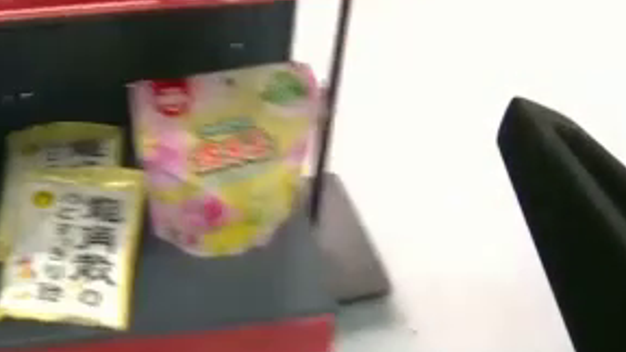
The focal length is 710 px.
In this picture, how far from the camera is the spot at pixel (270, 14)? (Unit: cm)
81.7cm
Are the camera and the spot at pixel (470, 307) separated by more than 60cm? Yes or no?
Yes
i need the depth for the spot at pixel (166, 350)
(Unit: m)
0.683m
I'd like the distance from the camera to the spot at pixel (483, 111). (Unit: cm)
176.4cm
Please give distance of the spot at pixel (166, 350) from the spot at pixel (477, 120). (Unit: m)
1.207m
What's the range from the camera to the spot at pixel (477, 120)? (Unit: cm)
174.0cm
